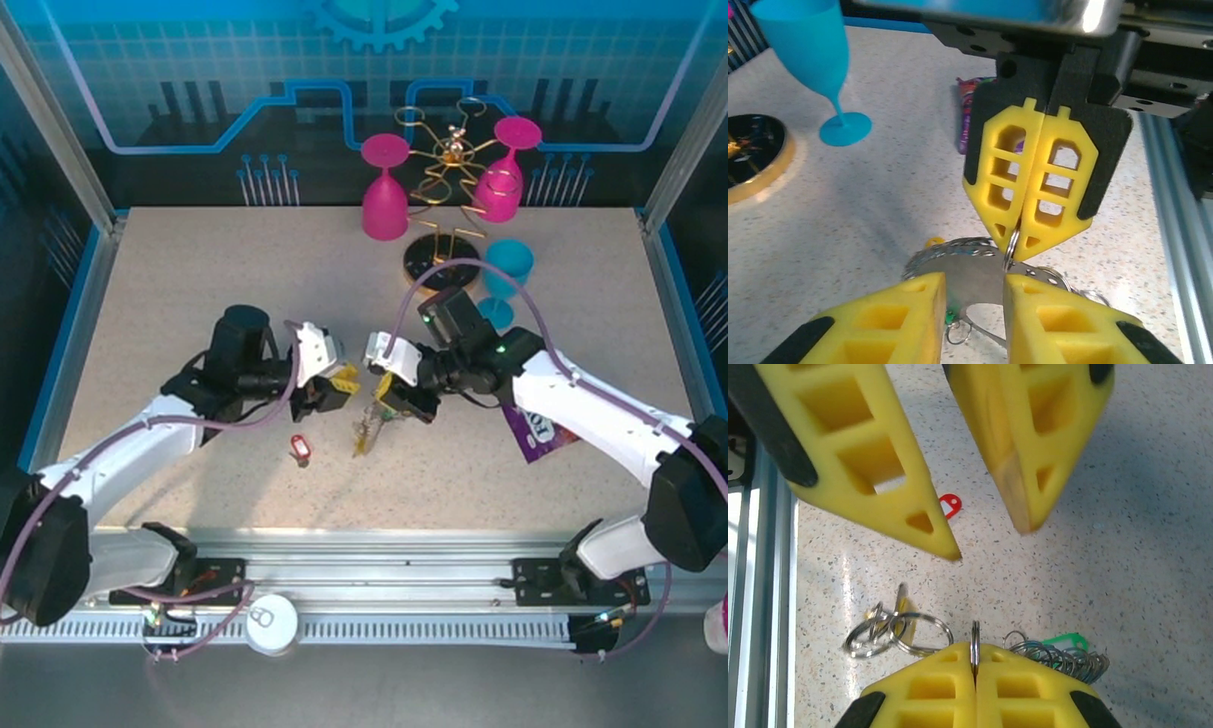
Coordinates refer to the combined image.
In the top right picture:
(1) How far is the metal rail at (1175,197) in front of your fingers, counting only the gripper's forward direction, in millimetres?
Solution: Projected onto the approach axis, the distance from the fingertips to the metal rail at (1175,197) comes to 240 millimetres.
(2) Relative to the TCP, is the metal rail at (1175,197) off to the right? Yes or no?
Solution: Yes
